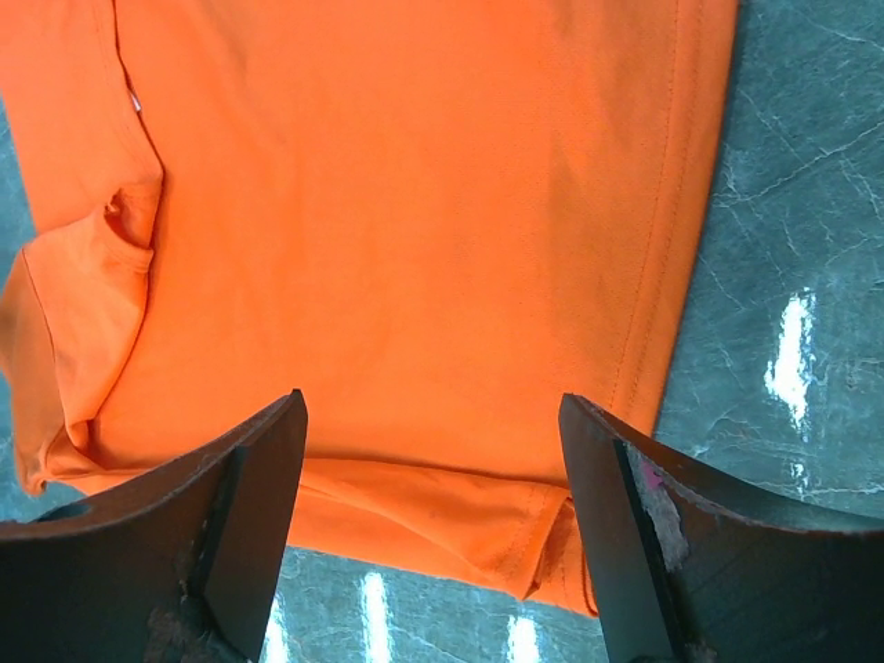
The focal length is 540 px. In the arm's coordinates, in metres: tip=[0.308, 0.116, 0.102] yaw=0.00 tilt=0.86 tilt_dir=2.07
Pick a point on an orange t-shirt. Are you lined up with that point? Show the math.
Orange t-shirt: at (419, 214)
Where the gripper would land if it went straight down: (537, 356)
Error right in the image ≈ -0.055 m
Error up in the image ≈ 0.060 m
Image right, in the arm's axes = (cos(yaw), sin(yaw)) = (cos(0.00), sin(0.00)) = (1.000, 0.000)
Image up, in the arm's axes = (-sin(yaw), cos(yaw)) = (0.000, 1.000)
Move = error right × image right + error up × image up = -0.055 × (1.000, 0.000) + 0.060 × (0.000, 1.000) = (-0.055, 0.060) m
New position = tip + move = (0.308, 0.116) + (-0.055, 0.060) = (0.253, 0.176) m
Distance to move = √((-0.055)² + 0.060²) = 0.081 m
Lined up (within 0.02 m)? 0.081 ≥ 0.02, so no
